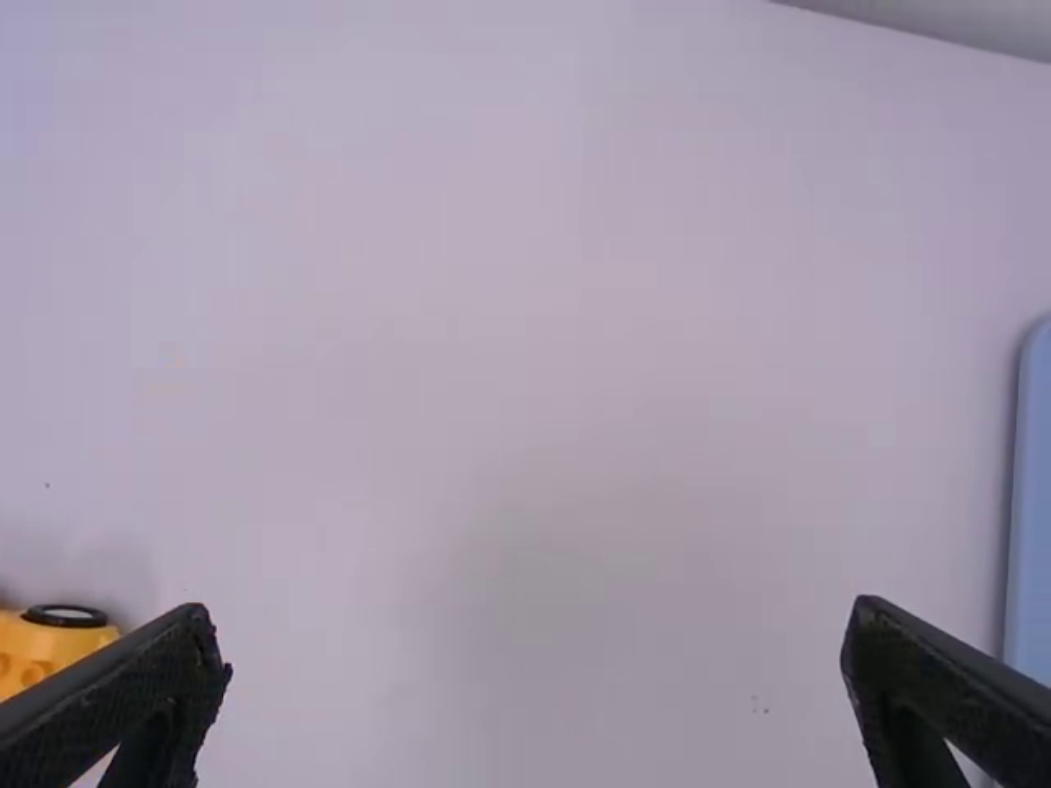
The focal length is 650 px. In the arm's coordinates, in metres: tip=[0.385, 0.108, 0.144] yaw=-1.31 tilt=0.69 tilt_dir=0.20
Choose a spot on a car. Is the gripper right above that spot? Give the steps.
Car: at (45, 644)
Spot straight below the gripper: (511, 585)
Error right in the image ≈ -0.167 m
Error up in the image ≈ -0.018 m
Image right, in the arm's axes = (cos(yaw), sin(yaw)) = (cos(-1.31), sin(-1.31)) = (0.258, -0.966)
Image up, in the arm's axes = (-sin(yaw), cos(yaw)) = (0.966, 0.258)
Move = error right × image right + error up × image up = -0.167 × (0.258, -0.966) + (-0.018) × (0.966, 0.258) = (-0.060, 0.157) m
New position = tip + move = (0.385, 0.108) + (-0.060, 0.157) = (0.325, 0.265) m
Distance to move = √((-0.060)² + 0.157²) = 0.168 m
Lined up (within 0.02 m)? 0.168 ≥ 0.02, so no
